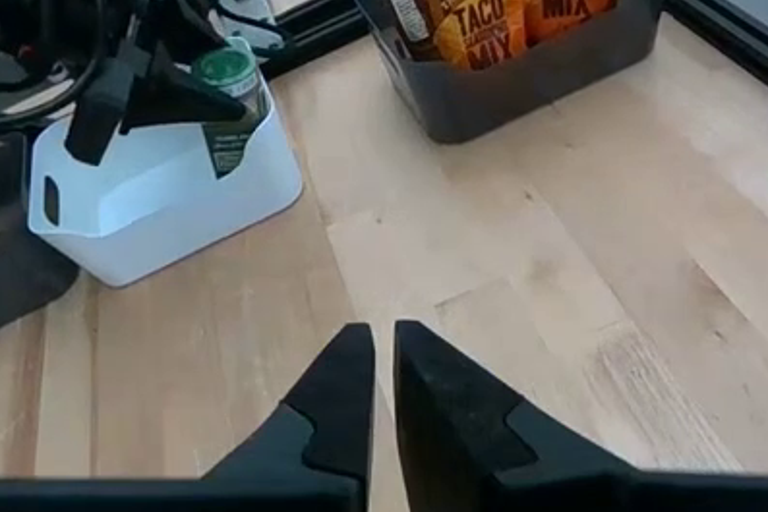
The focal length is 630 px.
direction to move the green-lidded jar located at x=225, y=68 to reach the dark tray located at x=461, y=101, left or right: right
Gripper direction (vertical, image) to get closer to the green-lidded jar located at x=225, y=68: up.
